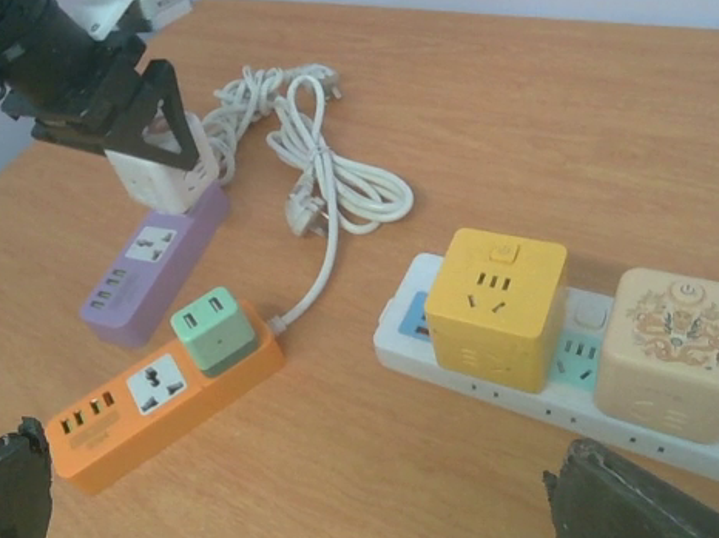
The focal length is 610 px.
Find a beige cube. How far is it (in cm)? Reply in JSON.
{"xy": [676, 361], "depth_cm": 25.6}
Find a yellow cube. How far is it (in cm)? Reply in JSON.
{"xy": [494, 307], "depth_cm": 29.8}
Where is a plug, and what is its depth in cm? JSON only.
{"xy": [216, 333], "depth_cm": 36.3}
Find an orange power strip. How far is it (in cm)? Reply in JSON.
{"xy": [162, 398], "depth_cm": 38.7}
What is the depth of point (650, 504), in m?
0.070
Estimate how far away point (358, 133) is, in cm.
55.8
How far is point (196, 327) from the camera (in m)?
0.358
